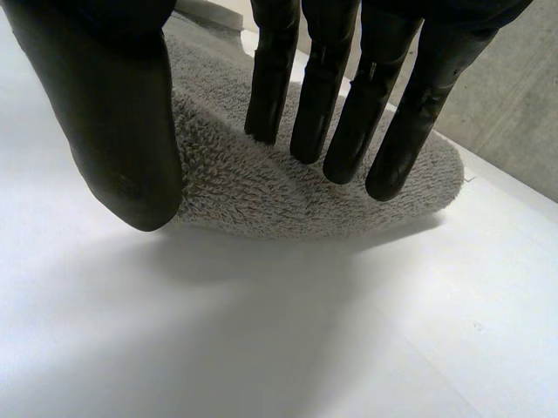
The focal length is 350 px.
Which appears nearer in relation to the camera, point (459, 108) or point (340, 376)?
point (340, 376)

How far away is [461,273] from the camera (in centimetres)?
26.5

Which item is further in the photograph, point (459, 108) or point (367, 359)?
point (459, 108)

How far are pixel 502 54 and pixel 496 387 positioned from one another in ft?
1.85

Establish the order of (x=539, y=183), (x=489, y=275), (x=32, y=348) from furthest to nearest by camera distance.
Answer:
(x=539, y=183) > (x=489, y=275) > (x=32, y=348)

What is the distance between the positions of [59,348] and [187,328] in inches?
2.17

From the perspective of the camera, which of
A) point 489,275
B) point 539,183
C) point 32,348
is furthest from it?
point 539,183

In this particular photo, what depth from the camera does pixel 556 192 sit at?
0.53m

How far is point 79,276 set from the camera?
6.90 inches

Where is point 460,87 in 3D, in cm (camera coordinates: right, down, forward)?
(33.1, -21.3, 61.0)

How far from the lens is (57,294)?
0.540 feet

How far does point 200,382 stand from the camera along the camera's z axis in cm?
15.3

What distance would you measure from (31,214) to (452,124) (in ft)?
2.14

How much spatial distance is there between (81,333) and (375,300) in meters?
0.16

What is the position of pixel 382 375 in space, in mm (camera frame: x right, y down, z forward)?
(57, 90, 181)

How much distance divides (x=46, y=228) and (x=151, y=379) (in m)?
0.11

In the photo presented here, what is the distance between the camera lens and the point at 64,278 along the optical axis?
0.564ft

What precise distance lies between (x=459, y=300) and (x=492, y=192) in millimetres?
268

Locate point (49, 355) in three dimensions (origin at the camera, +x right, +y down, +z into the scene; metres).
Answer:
(-0.096, 0.064, 0.145)

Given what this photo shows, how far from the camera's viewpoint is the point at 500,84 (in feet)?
1.86

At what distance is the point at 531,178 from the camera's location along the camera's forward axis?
550 mm

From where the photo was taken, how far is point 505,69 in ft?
1.84
